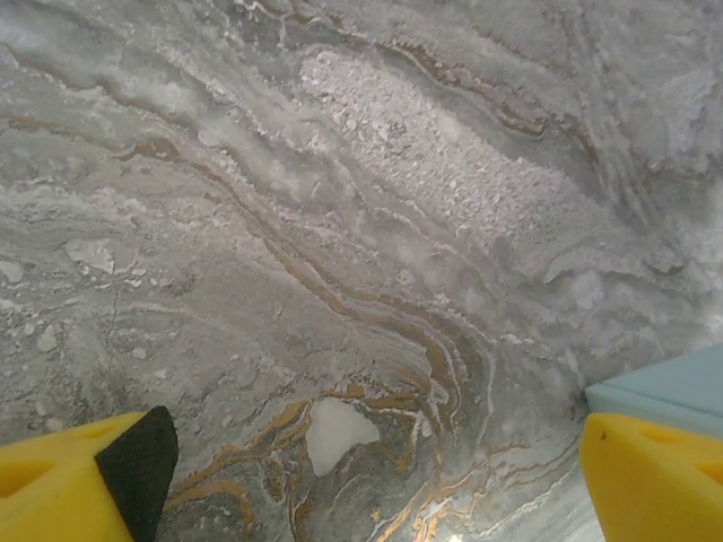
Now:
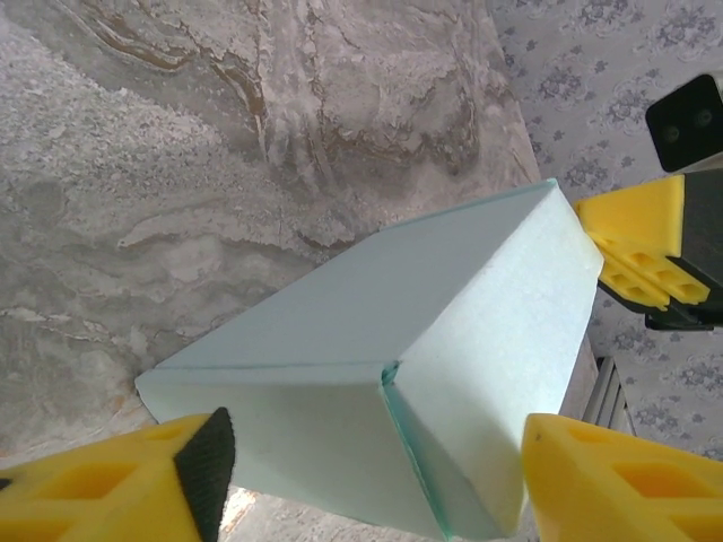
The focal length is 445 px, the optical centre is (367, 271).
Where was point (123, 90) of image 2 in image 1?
[519, 159]
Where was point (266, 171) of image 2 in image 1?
[610, 209]
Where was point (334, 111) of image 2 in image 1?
[640, 147]
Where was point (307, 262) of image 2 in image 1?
[656, 288]
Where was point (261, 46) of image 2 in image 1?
[582, 103]
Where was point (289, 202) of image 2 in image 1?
[632, 235]
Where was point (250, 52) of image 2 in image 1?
[576, 110]
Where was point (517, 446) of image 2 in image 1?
moved
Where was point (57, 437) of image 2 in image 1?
[546, 437]
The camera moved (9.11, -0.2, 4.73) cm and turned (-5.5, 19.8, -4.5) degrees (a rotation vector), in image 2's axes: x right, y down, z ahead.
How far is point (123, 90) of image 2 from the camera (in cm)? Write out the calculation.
In image 1: (519, 159)
Lens distortion: small
Without the rotation = (519, 159) rotated by (5.5, -19.8, 4.5) degrees = (371, 126)
Parallax in x = 371 - 123 = 248 px
Pixels from centre = 371 - 367 = 4 px
Depth = (focal length · move right - pixels from centre · move ahead) / parallax = (445 · 9.11 - 4 · 4.73) / 248 = (4053.95 - 18.92) / 248 = 4035.03 / 248 = 16.3 cm
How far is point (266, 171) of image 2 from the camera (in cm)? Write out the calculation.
In image 1: (610, 209)
Lens distortion: small
Without the rotation = (610, 209) rotated by (5.5, -19.8, 4.5) degrees = (443, 186)
Parallax in x = 443 - 266 = 177 px
Pixels from centre = 443 - 367 = 76 px
Depth = (focal length · move right - pixels from centre · move ahead) / parallax = (445 · 9.11 - 76 · 4.73) / 177 = (4053.95 - 359.48) / 177 = 3694.47 / 177 = 20.9 cm
